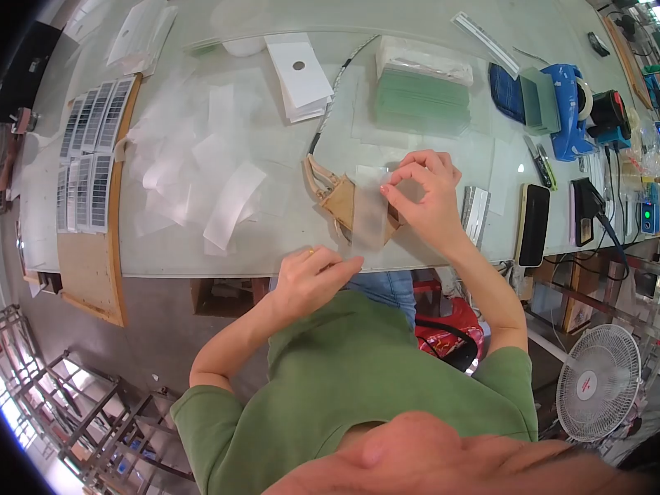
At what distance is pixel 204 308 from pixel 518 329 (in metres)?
1.003

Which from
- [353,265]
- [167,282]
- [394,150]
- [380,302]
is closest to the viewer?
[353,265]

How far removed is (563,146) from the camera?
0.321m

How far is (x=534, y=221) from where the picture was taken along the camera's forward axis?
0.359m

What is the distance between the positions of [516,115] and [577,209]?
264 millimetres

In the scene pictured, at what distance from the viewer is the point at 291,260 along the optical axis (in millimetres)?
314

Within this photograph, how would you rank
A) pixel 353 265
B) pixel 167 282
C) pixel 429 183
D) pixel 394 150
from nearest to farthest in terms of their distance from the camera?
pixel 429 183 → pixel 353 265 → pixel 394 150 → pixel 167 282

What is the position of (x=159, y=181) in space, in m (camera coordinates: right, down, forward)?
(-0.250, -0.092, 0.296)

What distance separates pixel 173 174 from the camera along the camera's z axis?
12.04 inches

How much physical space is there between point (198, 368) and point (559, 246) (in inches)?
29.03

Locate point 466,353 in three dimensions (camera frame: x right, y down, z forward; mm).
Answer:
(531, 424, 830)

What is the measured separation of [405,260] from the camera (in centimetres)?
38.0

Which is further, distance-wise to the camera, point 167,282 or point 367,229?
point 167,282

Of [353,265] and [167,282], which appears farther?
[167,282]

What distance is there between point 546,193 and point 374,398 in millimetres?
471

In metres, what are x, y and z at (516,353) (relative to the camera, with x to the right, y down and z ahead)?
(0.238, 0.141, 0.240)

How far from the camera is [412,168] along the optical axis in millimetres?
286

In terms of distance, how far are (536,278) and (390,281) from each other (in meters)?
1.121

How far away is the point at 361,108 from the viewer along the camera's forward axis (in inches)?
13.29

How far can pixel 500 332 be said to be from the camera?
1.035 ft

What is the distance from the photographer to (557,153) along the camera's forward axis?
13.43 inches

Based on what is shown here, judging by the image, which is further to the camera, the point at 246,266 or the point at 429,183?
the point at 246,266

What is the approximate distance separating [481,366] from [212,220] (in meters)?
0.447
